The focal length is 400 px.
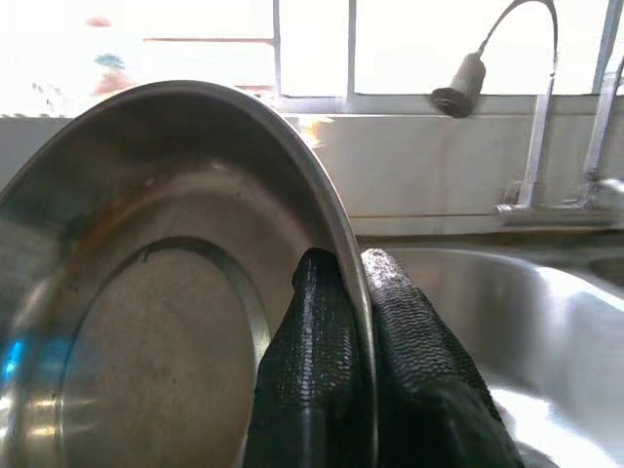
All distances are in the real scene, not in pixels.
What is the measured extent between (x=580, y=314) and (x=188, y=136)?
1.652 feet

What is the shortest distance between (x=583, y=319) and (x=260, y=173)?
0.49 meters

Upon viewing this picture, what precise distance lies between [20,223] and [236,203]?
0.09 metres

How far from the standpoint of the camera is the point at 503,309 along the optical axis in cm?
54.7

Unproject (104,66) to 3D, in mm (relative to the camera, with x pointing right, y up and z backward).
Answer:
(-408, 318, -771)

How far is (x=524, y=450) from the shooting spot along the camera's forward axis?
1.571 feet

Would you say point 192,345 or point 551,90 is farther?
point 551,90

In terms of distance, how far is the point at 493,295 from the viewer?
554 millimetres

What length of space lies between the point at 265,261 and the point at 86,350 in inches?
3.61

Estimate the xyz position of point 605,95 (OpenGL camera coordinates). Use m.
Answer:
(0.378, 0.173, -0.512)

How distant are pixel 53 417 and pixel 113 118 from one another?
0.12 meters

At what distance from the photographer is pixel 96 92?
30.19 inches

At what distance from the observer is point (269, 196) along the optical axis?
0.14 metres

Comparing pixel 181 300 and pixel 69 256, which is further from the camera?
pixel 69 256

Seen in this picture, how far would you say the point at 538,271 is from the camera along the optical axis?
1.700ft

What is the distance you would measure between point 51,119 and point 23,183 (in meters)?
0.52

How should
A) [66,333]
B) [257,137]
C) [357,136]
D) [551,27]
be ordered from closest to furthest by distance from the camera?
[257,137]
[66,333]
[551,27]
[357,136]

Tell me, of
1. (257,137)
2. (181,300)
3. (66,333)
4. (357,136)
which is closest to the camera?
(257,137)

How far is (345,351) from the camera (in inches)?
2.45

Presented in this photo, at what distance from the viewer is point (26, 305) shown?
6.58 inches

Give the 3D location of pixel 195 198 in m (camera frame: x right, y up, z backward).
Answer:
(-0.047, 0.012, -0.157)

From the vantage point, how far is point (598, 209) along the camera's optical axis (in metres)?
0.54
